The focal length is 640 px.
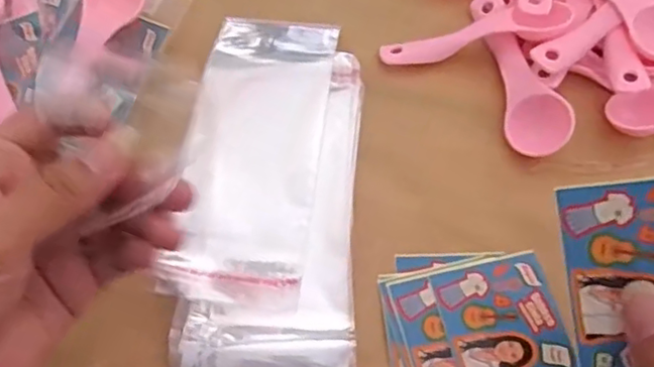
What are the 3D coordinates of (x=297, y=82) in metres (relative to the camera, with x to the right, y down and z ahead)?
(-0.017, -0.058, 0.363)

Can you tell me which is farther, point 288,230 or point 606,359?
point 288,230

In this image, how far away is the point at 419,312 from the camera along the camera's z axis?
1.063 feet

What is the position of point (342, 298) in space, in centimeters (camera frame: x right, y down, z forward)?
(0.8, 5.8, 31.8)

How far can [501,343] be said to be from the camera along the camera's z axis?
319mm

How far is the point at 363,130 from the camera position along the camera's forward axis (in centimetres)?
36.6

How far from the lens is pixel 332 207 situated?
1.114 ft

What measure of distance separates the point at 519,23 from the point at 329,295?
19.9cm

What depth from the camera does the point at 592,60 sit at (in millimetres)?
378

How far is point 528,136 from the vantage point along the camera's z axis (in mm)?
355

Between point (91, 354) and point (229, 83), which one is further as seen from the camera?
point (229, 83)

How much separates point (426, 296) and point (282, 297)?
0.246 ft

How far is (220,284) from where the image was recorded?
1.030 ft

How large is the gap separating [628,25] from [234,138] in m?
0.23

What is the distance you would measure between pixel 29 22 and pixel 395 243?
250 millimetres

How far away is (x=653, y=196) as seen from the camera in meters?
0.25

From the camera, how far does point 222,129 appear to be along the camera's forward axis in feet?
1.16

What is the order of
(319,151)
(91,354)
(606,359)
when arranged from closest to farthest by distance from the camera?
(606,359)
(91,354)
(319,151)

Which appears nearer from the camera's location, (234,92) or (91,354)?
(91,354)

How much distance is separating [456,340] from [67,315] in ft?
0.61

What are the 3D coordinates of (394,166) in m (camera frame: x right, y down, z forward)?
(0.038, -0.009, 0.357)

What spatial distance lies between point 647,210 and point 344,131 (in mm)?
160

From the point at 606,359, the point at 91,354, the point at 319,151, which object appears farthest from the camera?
the point at 319,151
